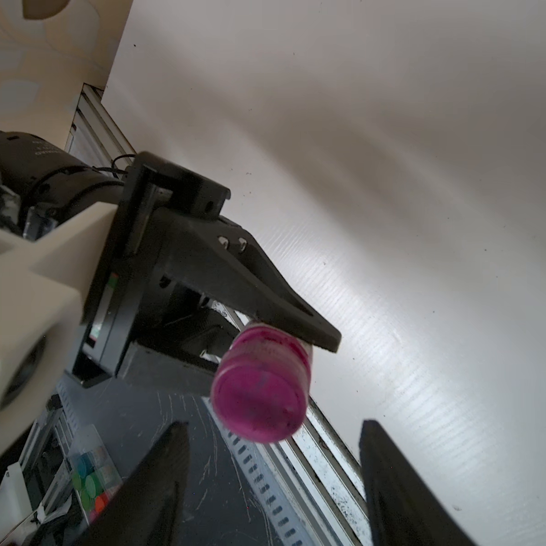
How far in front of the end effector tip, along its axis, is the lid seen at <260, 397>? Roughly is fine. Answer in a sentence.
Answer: The approach depth from the fingertips to the lid seen at <260, 397> is about 1 centimeter.
